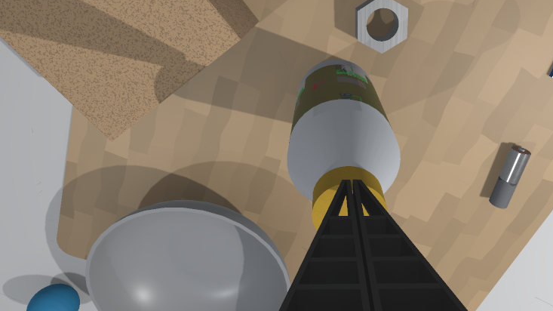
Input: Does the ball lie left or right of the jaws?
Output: left
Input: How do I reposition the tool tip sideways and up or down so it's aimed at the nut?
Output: right by 35 mm; up by 37 mm
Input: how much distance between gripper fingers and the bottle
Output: 32 mm
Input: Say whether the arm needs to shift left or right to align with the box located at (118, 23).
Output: left
